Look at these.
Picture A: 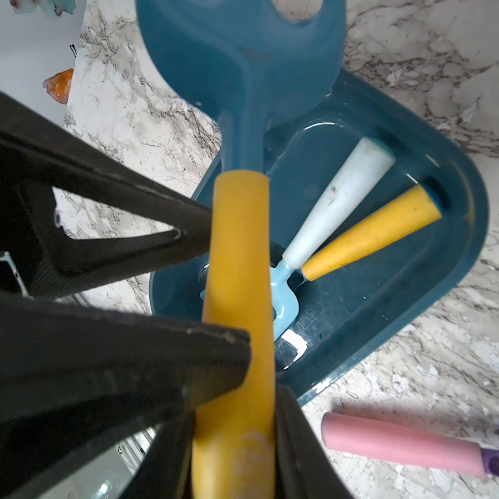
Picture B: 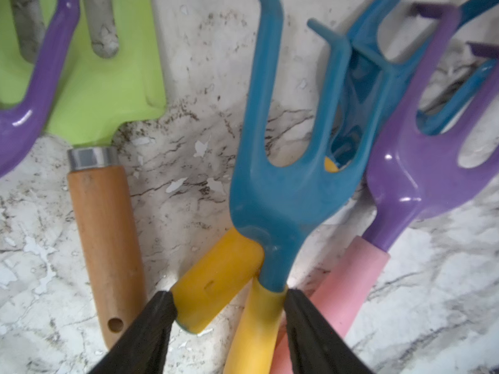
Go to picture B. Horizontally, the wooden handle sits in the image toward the left.
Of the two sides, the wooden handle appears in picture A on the right.
